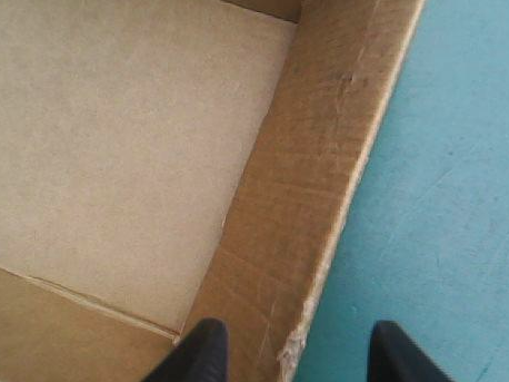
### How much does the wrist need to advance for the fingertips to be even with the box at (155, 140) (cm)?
18.5

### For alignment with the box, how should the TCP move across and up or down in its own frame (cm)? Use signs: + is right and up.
(-7.5, 0.6)

